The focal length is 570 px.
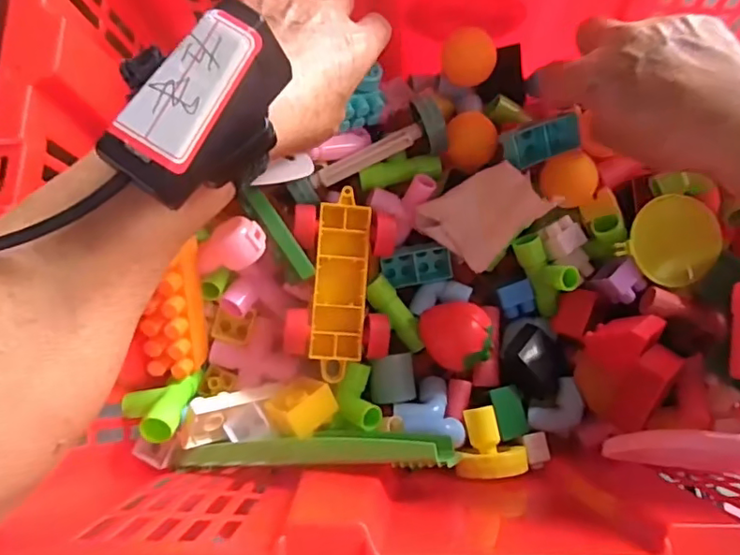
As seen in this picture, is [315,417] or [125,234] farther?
[315,417]

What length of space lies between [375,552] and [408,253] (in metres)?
0.211

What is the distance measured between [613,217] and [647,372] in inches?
3.96

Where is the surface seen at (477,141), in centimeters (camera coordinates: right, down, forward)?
(7.2, -9.2, 38.2)

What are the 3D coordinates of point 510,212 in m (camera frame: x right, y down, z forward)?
(0.085, -0.039, 0.344)

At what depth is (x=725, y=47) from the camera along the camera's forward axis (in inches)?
10.31

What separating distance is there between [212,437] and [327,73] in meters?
0.226

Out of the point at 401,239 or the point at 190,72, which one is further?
the point at 401,239

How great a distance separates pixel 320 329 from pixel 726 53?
0.838 feet

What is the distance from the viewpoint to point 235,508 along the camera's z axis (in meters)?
0.287

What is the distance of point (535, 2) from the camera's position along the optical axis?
36.4 cm

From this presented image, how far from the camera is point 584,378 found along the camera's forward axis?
1.150 feet

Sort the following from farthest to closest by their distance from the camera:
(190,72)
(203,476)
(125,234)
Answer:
(203,476), (125,234), (190,72)

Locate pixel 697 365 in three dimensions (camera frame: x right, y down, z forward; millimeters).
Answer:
(200, 54, 343)

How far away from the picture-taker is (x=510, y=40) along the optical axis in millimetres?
391

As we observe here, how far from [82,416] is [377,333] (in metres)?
0.170

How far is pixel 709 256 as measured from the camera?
1.193ft

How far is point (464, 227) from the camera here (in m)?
0.362

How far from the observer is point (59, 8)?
0.289 m

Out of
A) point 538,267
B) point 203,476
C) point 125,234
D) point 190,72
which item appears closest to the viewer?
point 190,72

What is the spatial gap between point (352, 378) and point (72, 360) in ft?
0.603

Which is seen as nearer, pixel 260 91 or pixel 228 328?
pixel 260 91

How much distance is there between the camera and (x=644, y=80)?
0.270 metres
